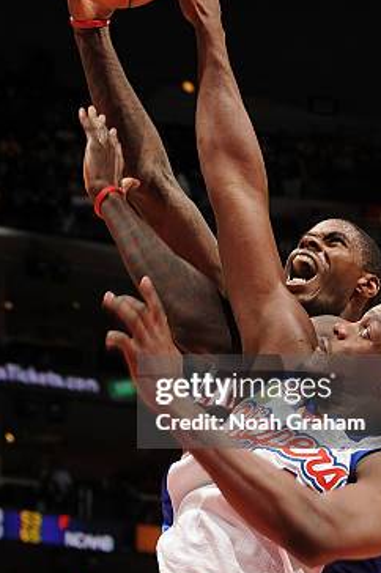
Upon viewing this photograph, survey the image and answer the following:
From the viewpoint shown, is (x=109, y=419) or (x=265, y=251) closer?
(x=265, y=251)

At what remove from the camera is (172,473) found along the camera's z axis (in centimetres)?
358

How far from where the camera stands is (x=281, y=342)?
3502mm

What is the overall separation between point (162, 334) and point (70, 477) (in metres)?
15.5

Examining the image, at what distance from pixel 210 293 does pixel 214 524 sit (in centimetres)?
57

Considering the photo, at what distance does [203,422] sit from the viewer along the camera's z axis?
3.03 meters

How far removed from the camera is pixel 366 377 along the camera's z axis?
3.70 metres

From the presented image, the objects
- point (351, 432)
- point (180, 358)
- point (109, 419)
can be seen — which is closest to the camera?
point (180, 358)

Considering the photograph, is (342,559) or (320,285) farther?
(320,285)

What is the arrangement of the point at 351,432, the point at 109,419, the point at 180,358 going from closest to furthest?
the point at 180,358 → the point at 351,432 → the point at 109,419

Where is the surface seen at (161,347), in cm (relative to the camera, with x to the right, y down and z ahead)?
(-5, 11, 298)

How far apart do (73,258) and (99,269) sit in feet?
1.74

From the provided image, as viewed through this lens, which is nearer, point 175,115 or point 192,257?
point 192,257

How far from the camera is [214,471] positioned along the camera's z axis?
3045 millimetres

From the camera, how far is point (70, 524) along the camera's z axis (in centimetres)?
1734

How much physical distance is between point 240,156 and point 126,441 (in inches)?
667

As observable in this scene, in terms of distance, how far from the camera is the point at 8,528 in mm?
17099

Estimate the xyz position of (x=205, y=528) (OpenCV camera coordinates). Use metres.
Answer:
(0.03, 0.50, 3.47)

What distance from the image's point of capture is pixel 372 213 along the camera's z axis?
63.2ft

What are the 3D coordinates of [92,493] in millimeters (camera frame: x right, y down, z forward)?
(-1042, 2192, 17753)

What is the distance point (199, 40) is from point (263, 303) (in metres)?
0.61

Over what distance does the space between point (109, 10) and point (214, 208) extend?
788 millimetres

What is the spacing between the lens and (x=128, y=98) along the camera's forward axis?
397 centimetres
